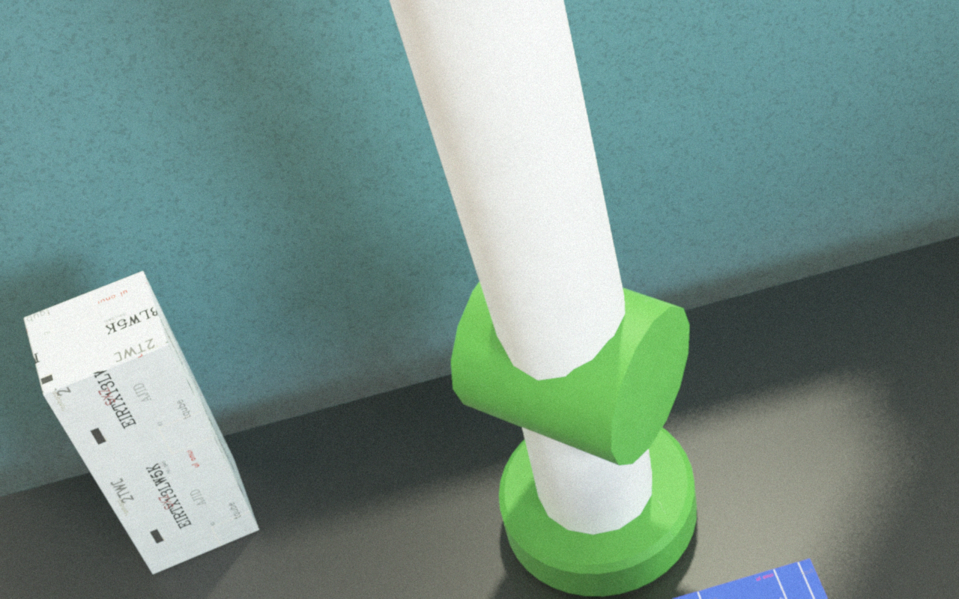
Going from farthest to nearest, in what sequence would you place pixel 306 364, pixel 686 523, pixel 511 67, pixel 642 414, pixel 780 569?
pixel 306 364 → pixel 686 523 → pixel 642 414 → pixel 780 569 → pixel 511 67

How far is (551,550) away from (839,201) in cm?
35.9

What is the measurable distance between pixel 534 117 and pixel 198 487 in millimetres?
418

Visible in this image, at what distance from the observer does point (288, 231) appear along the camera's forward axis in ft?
3.452

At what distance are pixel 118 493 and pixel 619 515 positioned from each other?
0.309 meters

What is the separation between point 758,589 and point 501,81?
28.8cm

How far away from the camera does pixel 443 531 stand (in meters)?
1.032

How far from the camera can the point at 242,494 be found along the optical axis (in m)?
1.030

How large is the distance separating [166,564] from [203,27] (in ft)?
1.176

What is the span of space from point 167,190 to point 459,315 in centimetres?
24.8

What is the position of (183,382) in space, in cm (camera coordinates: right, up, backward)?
(-17.5, -4.9, -93.3)

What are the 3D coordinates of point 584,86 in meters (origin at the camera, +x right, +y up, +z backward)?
(0.067, 0.137, -1.014)

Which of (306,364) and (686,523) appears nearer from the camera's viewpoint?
(686,523)

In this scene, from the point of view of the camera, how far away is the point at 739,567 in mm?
981

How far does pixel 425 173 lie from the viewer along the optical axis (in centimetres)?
104.0

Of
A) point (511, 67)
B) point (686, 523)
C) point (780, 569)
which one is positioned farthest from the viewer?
point (686, 523)

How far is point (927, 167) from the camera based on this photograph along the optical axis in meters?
1.140

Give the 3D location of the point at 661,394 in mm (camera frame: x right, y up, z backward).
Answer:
(102, -53, -893)

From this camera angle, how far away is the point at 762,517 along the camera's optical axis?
100.1 centimetres

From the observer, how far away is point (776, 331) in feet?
3.593

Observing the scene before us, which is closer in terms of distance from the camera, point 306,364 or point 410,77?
point 410,77

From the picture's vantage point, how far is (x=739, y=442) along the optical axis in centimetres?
104.1

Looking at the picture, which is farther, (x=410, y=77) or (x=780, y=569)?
(x=410, y=77)
